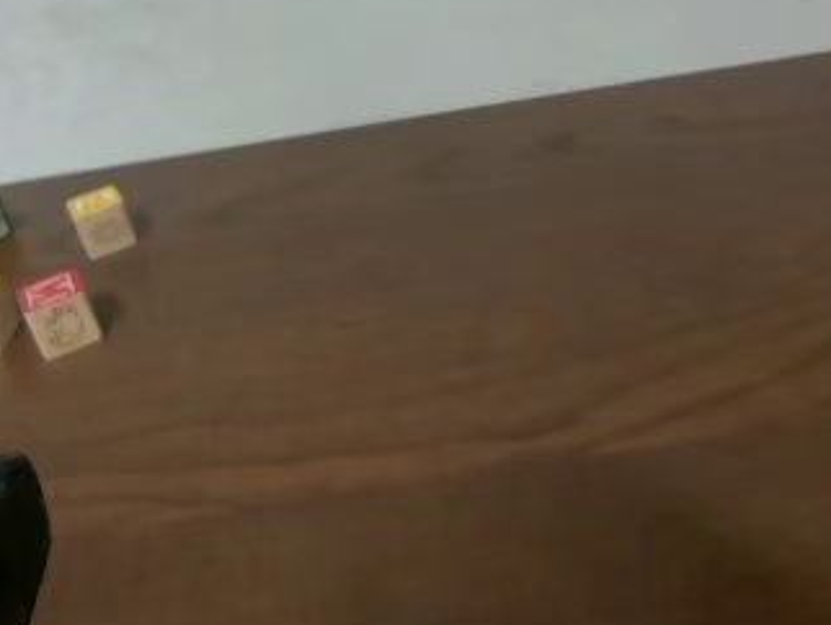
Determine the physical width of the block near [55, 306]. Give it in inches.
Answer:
1.2 inches
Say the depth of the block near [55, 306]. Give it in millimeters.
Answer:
411 millimeters
